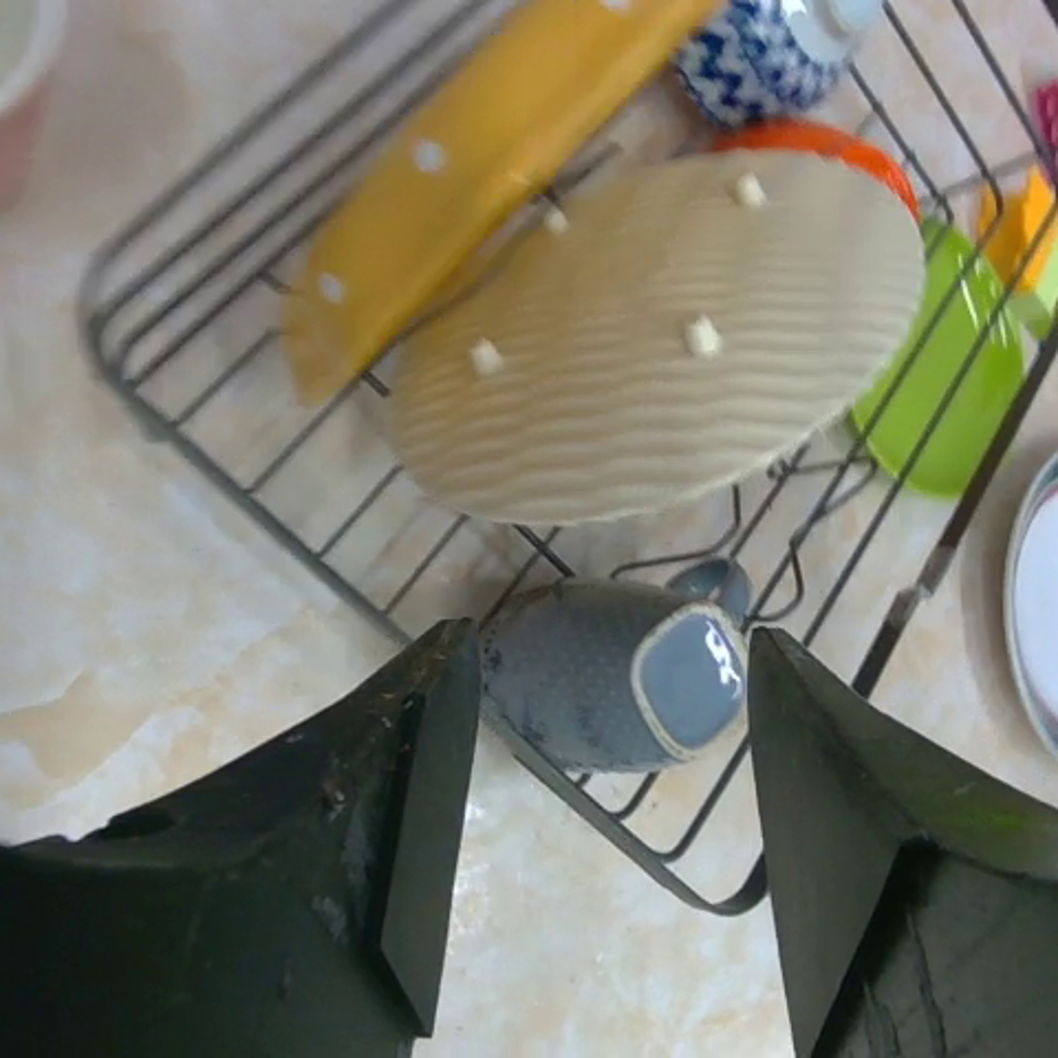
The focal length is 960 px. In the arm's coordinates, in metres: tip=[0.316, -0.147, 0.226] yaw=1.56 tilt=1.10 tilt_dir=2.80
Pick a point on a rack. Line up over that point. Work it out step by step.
Rack: at (184, 287)
Going straight down, the gripper lands at: (278, 656)
Error right in the image ~ -0.038 m
Error up in the image ~ 0.123 m
Image right, in the arm's axes = (cos(yaw), sin(yaw)) = (cos(1.56), sin(1.56)) = (0.011, 1.000)
Image up, in the arm's axes = (-sin(yaw), cos(yaw)) = (-1.000, 0.011)
Move = error right * image right + error up * image up = -0.038 * (0.011, 1.000) + 0.123 * (-1.000, 0.011) = (-0.123, -0.037) m
New position = tip + move = (0.316, -0.147) + (-0.123, -0.037) = (0.193, -0.184) m
Distance to move = sqrt((-0.123)**2 + (-0.037)**2) = 0.128 m
Lined up already (within 0.02 m)? 0.128 >= 0.02, so no
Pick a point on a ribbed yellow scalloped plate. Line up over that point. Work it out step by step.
Ribbed yellow scalloped plate: at (613, 424)
Going straight down, the gripper lands at: (278, 656)
Error right in the image ~ 0.056 m
Error up in the image ~ 0.063 m
Image right, in the arm's axes = (cos(yaw), sin(yaw)) = (cos(1.56), sin(1.56)) = (0.011, 1.000)
Image up, in the arm's axes = (-sin(yaw), cos(yaw)) = (-1.000, 0.011)
Move = error right * image right + error up * image up = 0.056 * (0.011, 1.000) + 0.063 * (-1.000, 0.011) = (-0.062, 0.057) m
New position = tip + move = (0.316, -0.147) + (-0.062, 0.057) = (0.254, -0.090) m
Distance to move = sqrt((-0.062)**2 + 0.057**2) = 0.084 m
Lined up already (within 0.02 m)? 0.084 >= 0.02, so no
